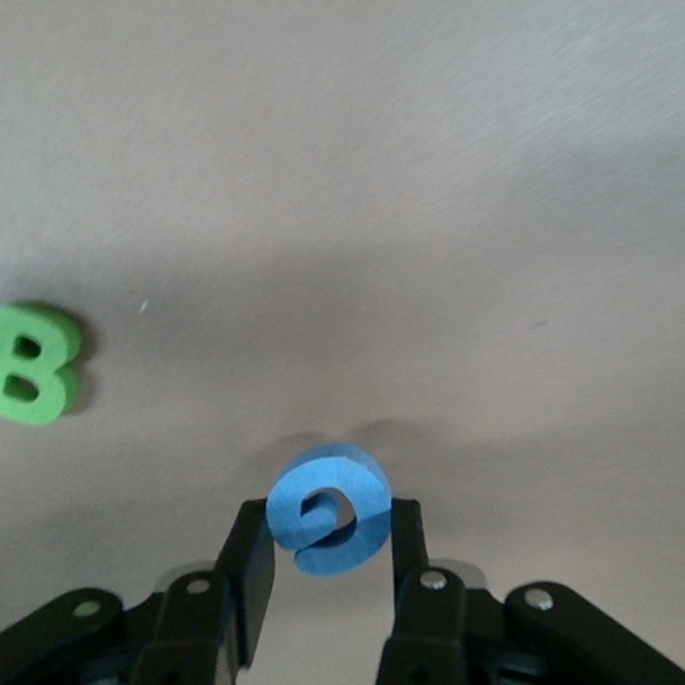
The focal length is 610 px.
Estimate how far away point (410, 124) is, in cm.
15.8
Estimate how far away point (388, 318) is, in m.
0.17
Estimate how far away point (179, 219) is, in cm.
16.3
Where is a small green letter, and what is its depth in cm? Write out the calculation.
Location: (27, 383)
Opposite edges: (18, 421), (45, 308)
Size in the image = √((45 − 18)² + (421 − 308)²) = 116 px
Physical size ≈ 3.3 cm
Distance from the camera = focal length × physical size ÷ size in the image = 610 × 3.3 ÷ 116 = 17.4 cm
